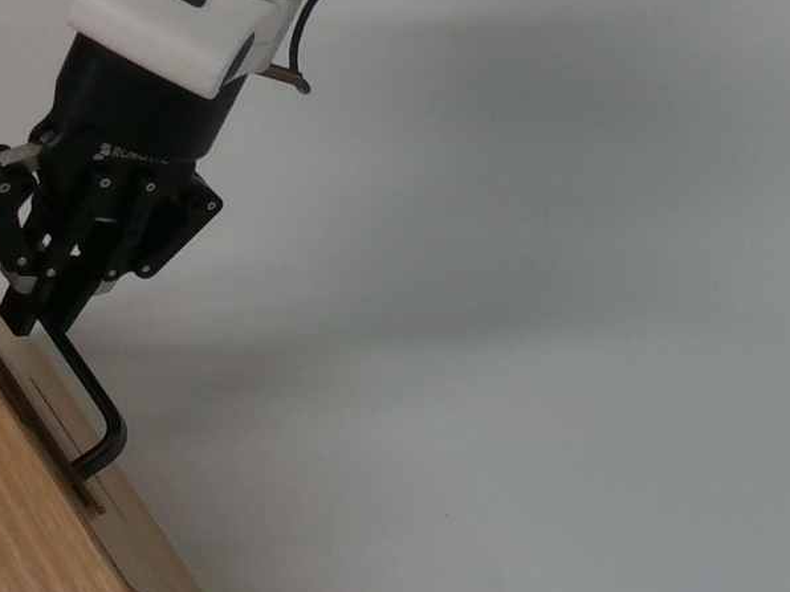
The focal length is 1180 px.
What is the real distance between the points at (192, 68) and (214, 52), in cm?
1.1
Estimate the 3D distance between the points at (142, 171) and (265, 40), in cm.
10.3
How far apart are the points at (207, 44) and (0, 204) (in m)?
0.141
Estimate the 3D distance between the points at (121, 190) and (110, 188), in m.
0.015
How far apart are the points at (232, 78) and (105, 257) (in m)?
0.119
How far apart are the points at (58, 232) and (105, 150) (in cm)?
4.8
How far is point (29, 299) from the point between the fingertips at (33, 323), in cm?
2.7
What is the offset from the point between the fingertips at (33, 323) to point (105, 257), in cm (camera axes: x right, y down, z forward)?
4.3, -3.4, -1.5
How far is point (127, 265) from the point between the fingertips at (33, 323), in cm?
5.7
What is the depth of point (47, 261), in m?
0.572
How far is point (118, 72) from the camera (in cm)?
52.1
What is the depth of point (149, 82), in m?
0.522
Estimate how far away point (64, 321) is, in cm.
61.0
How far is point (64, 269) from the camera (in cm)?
61.0
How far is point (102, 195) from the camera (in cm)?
55.9
